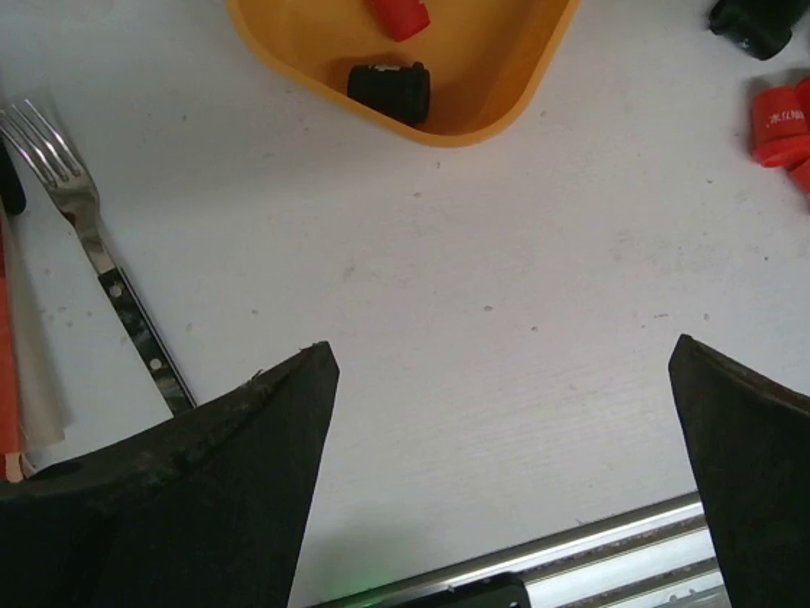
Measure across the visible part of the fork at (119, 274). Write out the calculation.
Physical size: about 17.4 cm
Opposite edges: (15, 105), (177, 369)
Size in pixels = sqrt((177 - 15)^2 + (369 - 105)^2) = 310 px
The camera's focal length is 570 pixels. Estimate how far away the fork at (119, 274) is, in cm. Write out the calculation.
Distance from the camera = focal length * physical size / size in pixels = 570 * 17.4 / 310 = 32.0 cm
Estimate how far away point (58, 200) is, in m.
0.320
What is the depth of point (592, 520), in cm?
36.2
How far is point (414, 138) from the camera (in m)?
0.280
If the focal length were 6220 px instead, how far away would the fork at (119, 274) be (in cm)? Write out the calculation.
Distance from the camera = focal length * physical size / size in pixels = 6220 * 17.4 / 310 = 349.1 cm
